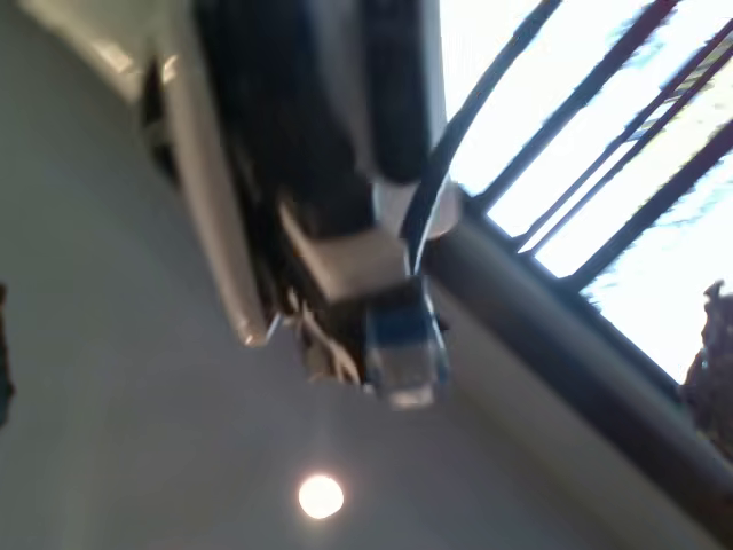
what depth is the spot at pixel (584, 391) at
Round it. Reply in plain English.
The range from the camera to the spot at pixel (584, 391) is 263 centimeters.
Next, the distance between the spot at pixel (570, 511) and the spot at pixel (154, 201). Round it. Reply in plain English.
A string stretched from the spot at pixel (570, 511) to the spot at pixel (154, 201) would measure 194 centimeters.
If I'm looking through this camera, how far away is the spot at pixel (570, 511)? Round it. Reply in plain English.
The distance from the camera to the spot at pixel (570, 511) is 270 centimeters.
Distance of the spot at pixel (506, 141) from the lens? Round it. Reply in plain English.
Looking through the camera, the spot at pixel (506, 141) is about 265 centimeters away.
